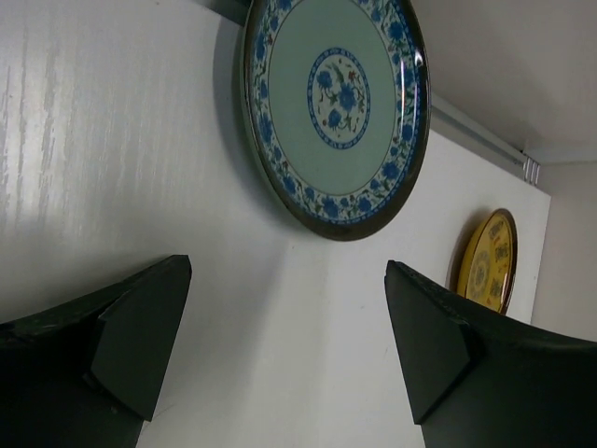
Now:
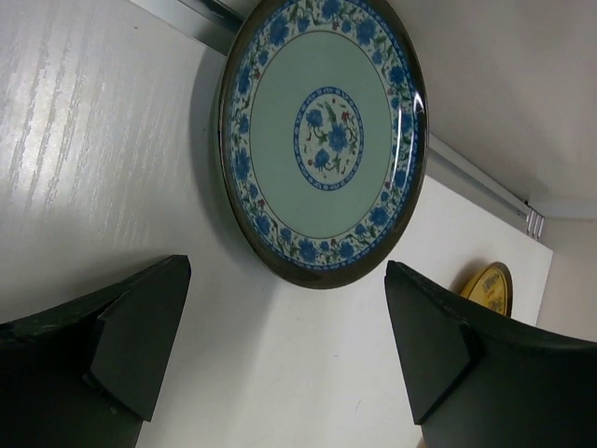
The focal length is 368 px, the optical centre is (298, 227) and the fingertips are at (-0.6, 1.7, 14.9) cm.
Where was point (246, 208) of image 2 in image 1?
[274, 169]
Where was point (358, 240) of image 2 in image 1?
[374, 194]
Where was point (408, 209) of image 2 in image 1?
[416, 161]
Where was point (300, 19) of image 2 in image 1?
out of view
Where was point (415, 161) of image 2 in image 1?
[419, 113]
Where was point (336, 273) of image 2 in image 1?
[357, 227]
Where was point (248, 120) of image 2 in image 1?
[266, 86]
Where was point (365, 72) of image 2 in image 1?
[365, 30]
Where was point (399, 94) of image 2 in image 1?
[399, 50]
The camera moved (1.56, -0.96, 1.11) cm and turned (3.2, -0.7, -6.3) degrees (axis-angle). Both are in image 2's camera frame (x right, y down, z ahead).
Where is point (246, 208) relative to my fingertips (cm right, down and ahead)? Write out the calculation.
Match in image 1: (274, 169)
Lens distortion: small
Without the rotation = (274, 169) rotated by (-3.2, 0.7, 6.3) degrees = (284, 188)
Shift in x = 284 - 246 = 38 px
Pixels from centre = 284 - 298 = -14 px
Depth = (focal length * move right - pixels from centre * move ahead) / shift = (368 * 1.56 - (-14) * 1.11) / 38 = (574.08 - (-15.54)) / 38 = 589.62 / 38 = 15.5 cm
Right of the camera = (x - centre x) * depth / focal length = (246 - 298) * 15.5 / 368 = -2.2 cm
Down from the camera = (y - centre y) * depth / focal length = (208 - 227) * 15.5 / 368 = -0.8 cm
Offset = (right, down, depth) - fingertips = (-2.2, -0.8, 15.5) - (-0.6, 1.7, 14.9) = (-1.6, -2.5, 0.6) cm
Would the fingertips close on that exact spot? no
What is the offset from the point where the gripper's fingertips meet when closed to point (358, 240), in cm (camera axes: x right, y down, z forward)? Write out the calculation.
Match in image 1: (374, 194)
Lens distortion: small
Without the rotation = (374, 194) rotated by (-3.2, 0.7, 6.3) degrees = (381, 223)
Shift in x = 381 - 358 = 23 px
Pixels from centre = 381 - 298 = 83 px
Depth = (focal length * move right - pixels from centre * move ahead) / shift = (368 * 1.56 - 83 * 1.11) / 23 = (574.08 - 92.13) / 23 = 481.95 / 23 = 21.0 cm
Right of the camera = (x - centre x) * depth / focal length = (358 - 298) * 21.0 / 368 = 3.4 cm
Down from the camera = (y - centre y) * depth / focal length = (240 - 227) * 21.0 / 368 = 0.7 cm
Offset = (right, down, depth) - fingertips = (3.4, 0.7, 21.0) - (-0.6, 1.7, 14.9) = (4.0, -1.0, 6.1) cm
Would the fingertips close on that exact spot? no
